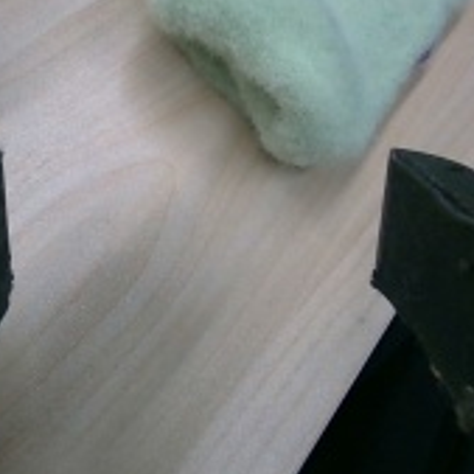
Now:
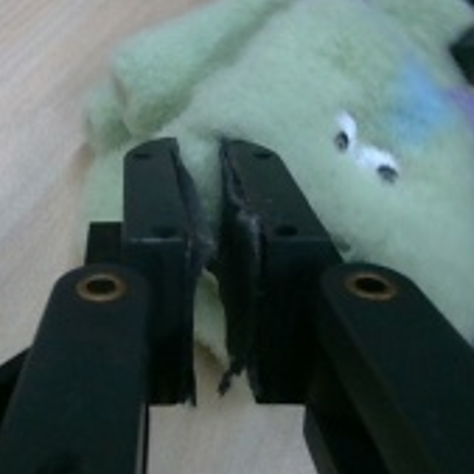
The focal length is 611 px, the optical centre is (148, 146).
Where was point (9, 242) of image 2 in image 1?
[73, 23]
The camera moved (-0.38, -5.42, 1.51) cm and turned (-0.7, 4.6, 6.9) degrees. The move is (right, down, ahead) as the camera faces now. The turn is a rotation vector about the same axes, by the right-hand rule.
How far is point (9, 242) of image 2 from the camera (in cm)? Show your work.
Same point in image 1: (73, 23)
Lens distortion: small
Without the rotation = (73, 23) rotated by (0.7, -4.6, -6.9) degrees = (7, 26)
Parallax in y = 26 − 242 = -216 px
Pixels from centre = 26 − 146 = -120 px
Depth = (focal length × move down − pixels from centre × move ahead) ÷ parallax = (611 × (-5.42) − (-120) × 1.51) ÷ (-216) = (-3311.62 − (-181.2)) ÷ (-216) = -3130.42 ÷ (-216) = 14.5 cm
